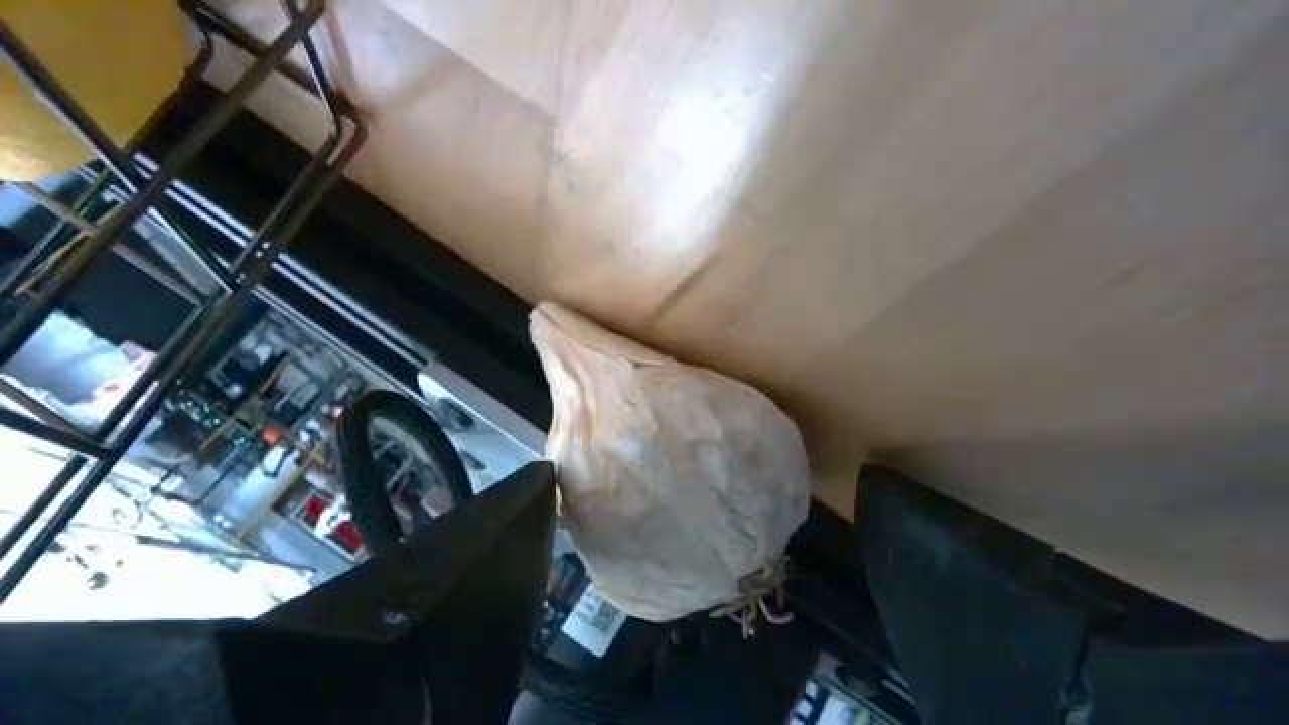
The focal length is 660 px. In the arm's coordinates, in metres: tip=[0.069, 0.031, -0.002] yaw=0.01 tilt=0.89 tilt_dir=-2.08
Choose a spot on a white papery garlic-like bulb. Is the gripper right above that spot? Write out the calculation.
White papery garlic-like bulb: pixel (675, 484)
Spot straight below the gripper: (755, 406)
Gap right in the image: about -0.003 m
Gap up in the image: about 0.016 m (as if seen from straight overhead; perspective puts the point's pixel below the landing spot)
Image right, in the arm's axes = (cos(yaw), sin(yaw)) = (cos(0.01), sin(0.01)) = (1.000, 0.010)
Image up, in the arm's axes = (-sin(yaw), cos(yaw)) = (-0.010, 1.000)
Move = gap right * image right + gap up * image up = -0.003 * (1.000, 0.010) + 0.016 * (-0.010, 1.000) = (-0.003, 0.016) m
New position = tip + move = (0.069, 0.031) + (-0.003, 0.016) = (0.066, 0.047) m
Length of the move = sqrt((-0.003)^2 + 0.016^2) = 0.016 m
Lined up (within 0.02 m)? 0.016 < 0.02, so yes
